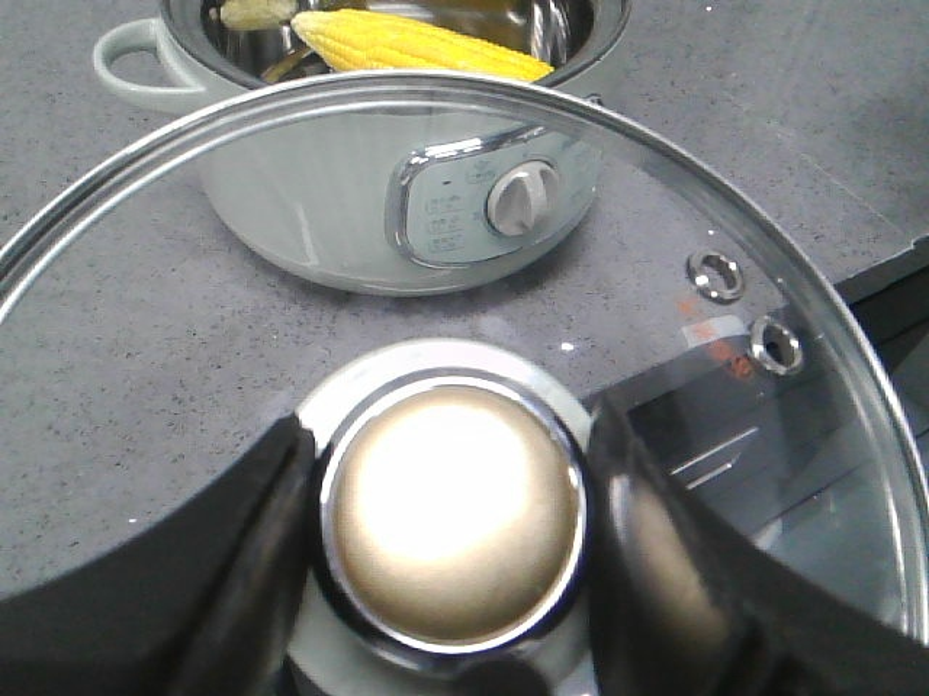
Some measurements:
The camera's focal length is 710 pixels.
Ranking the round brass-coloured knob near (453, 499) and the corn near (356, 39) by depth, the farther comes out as the corn.
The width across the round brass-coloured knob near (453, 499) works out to 38 millimeters.
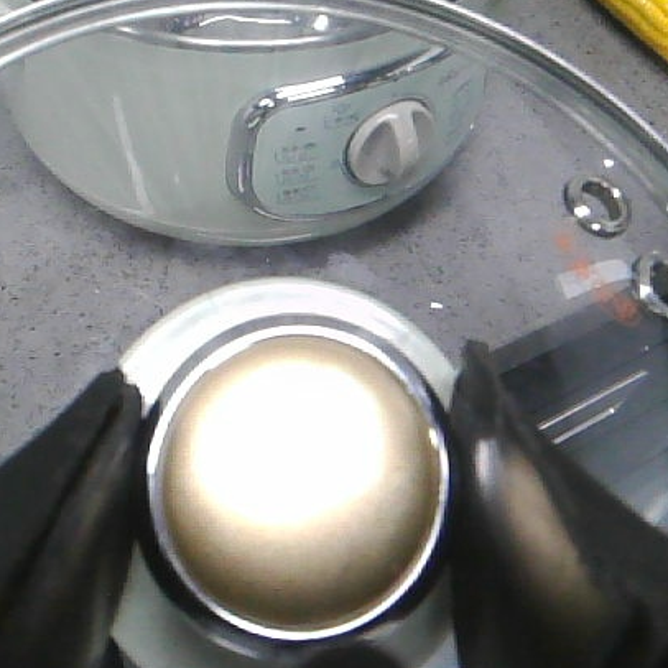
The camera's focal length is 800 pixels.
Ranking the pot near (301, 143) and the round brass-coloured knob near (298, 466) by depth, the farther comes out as the pot.
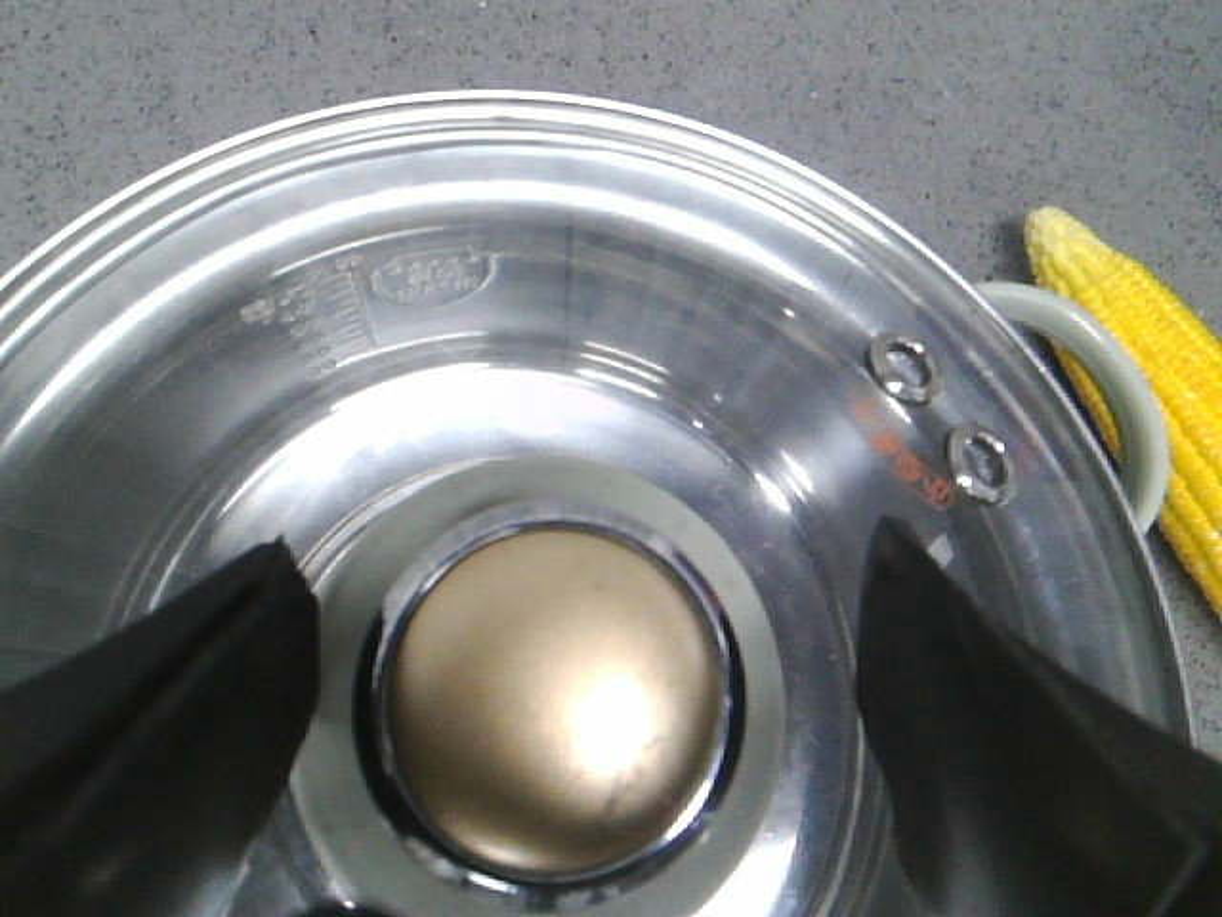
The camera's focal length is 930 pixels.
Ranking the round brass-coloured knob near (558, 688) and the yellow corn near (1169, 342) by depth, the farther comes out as the yellow corn.
